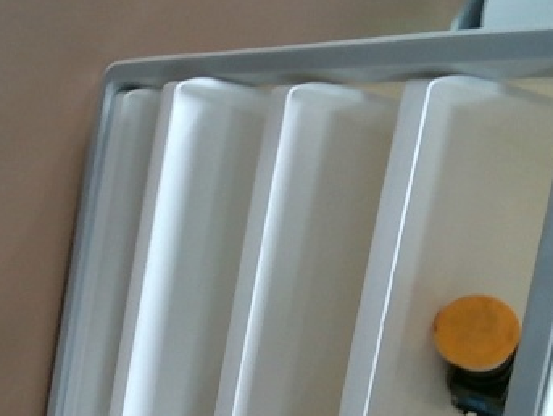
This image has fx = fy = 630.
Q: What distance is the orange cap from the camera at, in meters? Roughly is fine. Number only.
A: 0.29
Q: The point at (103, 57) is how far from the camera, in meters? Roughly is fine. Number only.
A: 0.40
